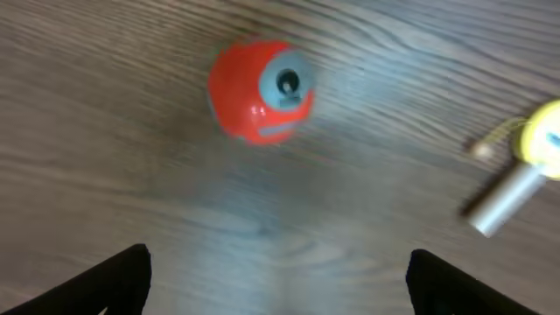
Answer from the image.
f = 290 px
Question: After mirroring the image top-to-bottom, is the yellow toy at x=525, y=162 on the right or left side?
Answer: Right

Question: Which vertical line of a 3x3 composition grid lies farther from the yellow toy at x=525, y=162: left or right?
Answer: Left

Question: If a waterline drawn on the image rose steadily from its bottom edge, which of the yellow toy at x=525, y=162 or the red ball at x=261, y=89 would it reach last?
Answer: The red ball

